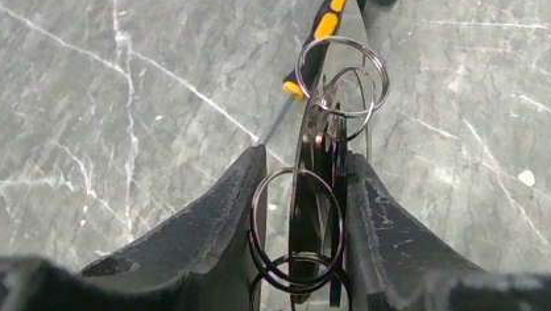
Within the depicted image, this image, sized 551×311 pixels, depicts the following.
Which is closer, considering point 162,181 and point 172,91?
point 162,181

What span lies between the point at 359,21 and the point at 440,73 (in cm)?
7.5

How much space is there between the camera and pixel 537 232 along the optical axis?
314mm

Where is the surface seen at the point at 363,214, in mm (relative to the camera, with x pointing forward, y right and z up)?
(100, 16, -10)

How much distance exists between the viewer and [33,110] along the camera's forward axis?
1.667 feet

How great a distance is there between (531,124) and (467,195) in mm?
63

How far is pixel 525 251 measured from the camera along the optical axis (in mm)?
312

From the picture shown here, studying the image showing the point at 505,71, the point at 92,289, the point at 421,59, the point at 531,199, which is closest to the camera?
the point at 92,289

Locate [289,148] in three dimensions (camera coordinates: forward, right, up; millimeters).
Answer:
(399, 11, 6)

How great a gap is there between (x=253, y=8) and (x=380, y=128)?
0.561ft

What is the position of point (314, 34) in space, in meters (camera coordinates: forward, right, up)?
(0.414, 0.029, 0.089)

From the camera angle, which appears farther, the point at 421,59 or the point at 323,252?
the point at 421,59

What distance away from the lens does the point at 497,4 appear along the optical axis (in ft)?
1.297

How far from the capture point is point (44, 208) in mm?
448

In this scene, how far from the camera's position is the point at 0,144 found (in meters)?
0.500

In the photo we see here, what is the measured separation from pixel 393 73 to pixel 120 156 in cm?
21.5

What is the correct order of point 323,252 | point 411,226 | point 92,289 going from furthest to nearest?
point 323,252 → point 411,226 → point 92,289

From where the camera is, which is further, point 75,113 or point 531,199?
point 75,113

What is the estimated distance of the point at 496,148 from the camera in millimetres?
345

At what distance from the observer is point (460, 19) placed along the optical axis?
1.313ft

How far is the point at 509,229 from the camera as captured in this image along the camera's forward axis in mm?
320

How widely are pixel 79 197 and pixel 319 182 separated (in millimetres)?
354

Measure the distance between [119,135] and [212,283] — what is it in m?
0.397
